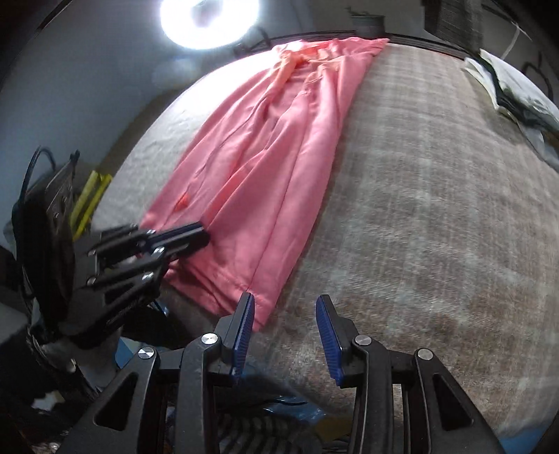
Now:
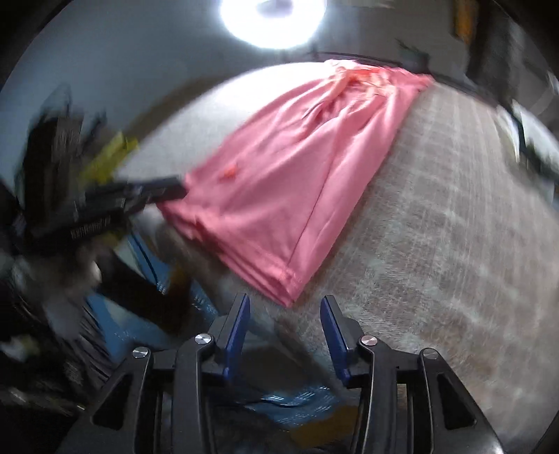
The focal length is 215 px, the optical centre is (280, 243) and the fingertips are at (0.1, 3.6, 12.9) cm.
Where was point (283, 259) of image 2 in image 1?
[246, 280]
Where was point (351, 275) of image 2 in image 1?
[311, 294]
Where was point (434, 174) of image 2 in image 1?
[399, 150]
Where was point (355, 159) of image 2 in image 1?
[303, 155]
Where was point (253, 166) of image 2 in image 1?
[203, 188]
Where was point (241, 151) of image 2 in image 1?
[192, 174]
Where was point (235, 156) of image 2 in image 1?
[187, 181]
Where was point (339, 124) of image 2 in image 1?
[284, 117]
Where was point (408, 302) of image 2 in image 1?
[379, 314]
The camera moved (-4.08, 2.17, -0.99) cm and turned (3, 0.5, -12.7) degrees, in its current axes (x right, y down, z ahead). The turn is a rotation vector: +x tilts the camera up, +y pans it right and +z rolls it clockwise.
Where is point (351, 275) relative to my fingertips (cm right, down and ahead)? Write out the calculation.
Match in image 1: (311, 294)
Lens distortion: small
Corrected for the turn = (311, 294) rotated by (-3, -0.5, 12.7) degrees = (296, 311)
Shift in x = 296 - 351 = -55 px
Pixels from centre = 296 - 280 = 16 px
Depth = (focal length * move right - pixels from centre * move ahead) / shift = (215 * (-4.08) - 16 * (-0.99)) / (-55) = (-877.2 - (-15.84)) / (-55) = -861.36 / (-55) = 15.7 cm
Right of the camera ~ 5.4 cm
Down from the camera ~ 2.5 cm
Offset = (right, down, depth) - fingertips = (5.4, 2.5, 15.7) - (0.1, 3.6, 12.9) = (5.3, -1.1, 2.8) cm
Is that point where the fingertips would close? no
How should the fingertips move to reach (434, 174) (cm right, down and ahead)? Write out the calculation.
Match in image 1: (399, 150)
Lens distortion: too large to triangulate
Depth ~ 17.5 cm
Right of the camera ~ 16.2 cm
Down from the camera ~ -7.2 cm
Offset = (right, down, depth) - fingertips = (16.2, -7.2, 17.5) - (0.1, 3.6, 12.9) = (16.1, -10.8, 4.6) cm
Is that point where the fingertips would close? no
